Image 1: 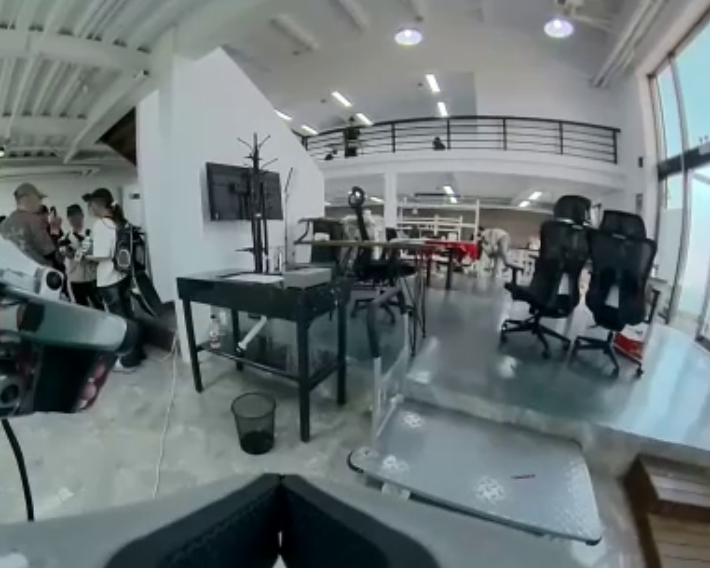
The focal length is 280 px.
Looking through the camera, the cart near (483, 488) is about 0.9 m away.
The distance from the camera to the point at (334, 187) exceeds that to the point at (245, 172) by 4.3 m.
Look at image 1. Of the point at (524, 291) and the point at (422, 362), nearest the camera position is the point at (422, 362).
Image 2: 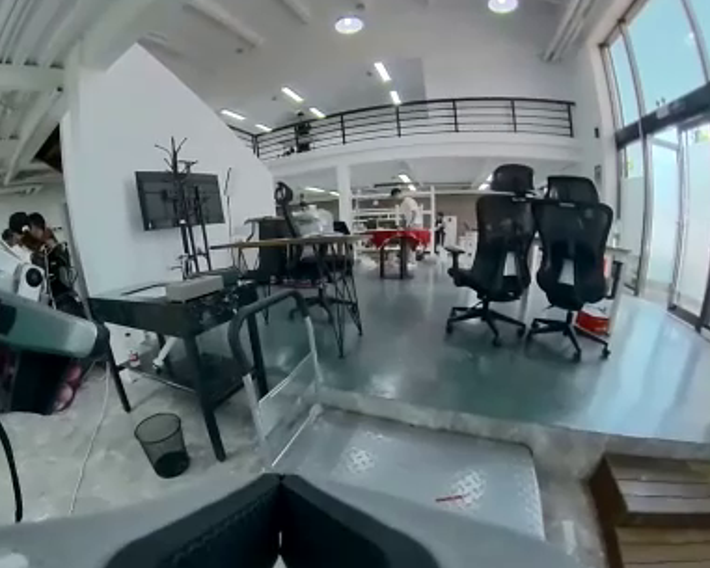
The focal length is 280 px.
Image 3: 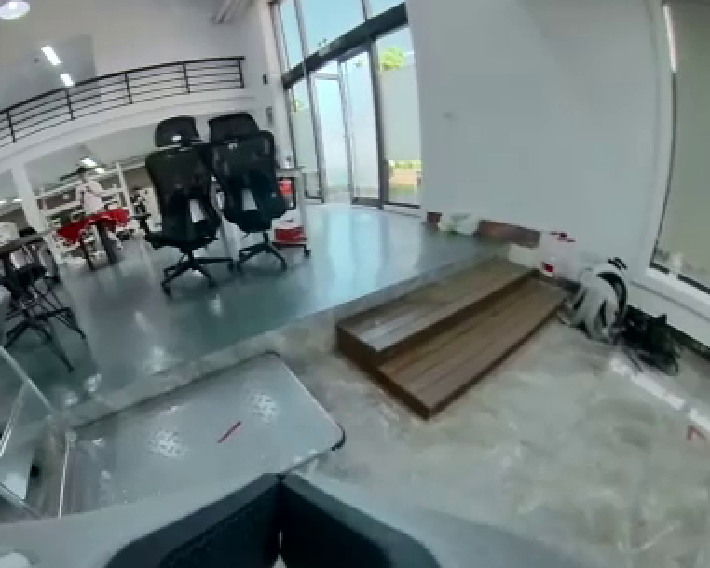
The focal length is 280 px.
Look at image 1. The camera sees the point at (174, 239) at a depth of 1.9 m.
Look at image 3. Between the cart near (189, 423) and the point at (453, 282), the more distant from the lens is the point at (453, 282).
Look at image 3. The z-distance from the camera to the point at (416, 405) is 1.2 m.
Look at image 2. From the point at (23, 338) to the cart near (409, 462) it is 1.2 m.
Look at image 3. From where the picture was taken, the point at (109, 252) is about 3.0 m away.
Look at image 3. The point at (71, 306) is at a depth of 1.8 m.
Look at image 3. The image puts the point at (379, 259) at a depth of 2.3 m.
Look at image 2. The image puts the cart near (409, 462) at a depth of 1.0 m.
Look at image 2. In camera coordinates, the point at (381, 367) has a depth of 1.6 m.
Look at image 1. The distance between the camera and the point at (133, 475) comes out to 0.9 m.
